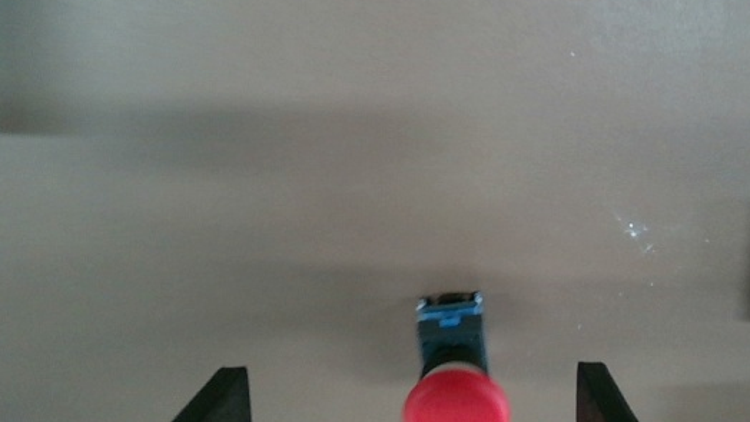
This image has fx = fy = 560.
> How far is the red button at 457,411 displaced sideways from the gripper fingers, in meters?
right: 0.013 m
